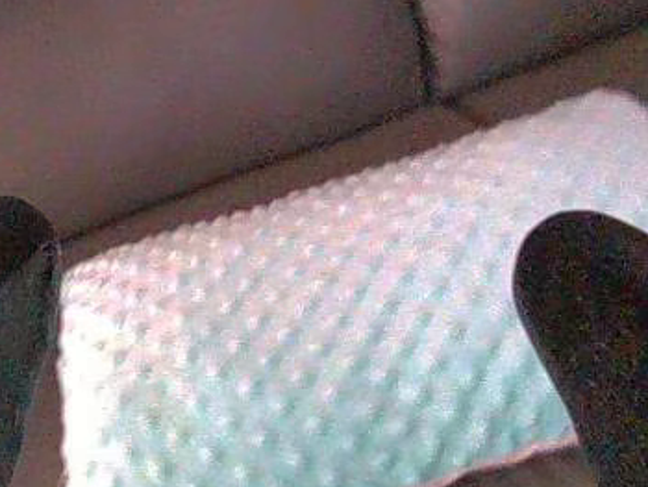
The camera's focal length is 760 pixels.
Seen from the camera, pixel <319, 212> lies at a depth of 49 cm.
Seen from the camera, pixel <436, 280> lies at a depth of 43 cm.
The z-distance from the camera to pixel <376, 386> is 40 cm.
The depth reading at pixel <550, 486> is 42 cm.
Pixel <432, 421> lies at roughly 39 cm from the camera.
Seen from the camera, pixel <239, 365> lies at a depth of 41 cm.
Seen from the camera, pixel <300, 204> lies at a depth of 51 cm.
